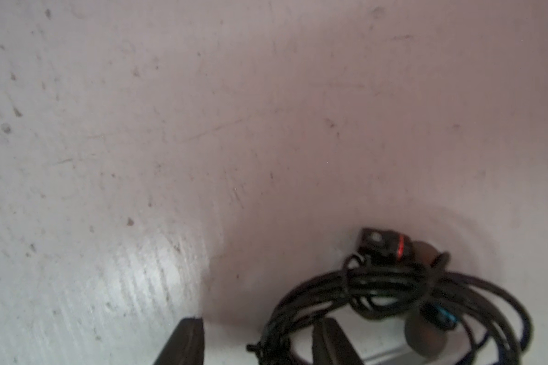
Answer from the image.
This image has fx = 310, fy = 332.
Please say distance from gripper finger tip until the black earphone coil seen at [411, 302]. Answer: Looks like 0.044 meters.
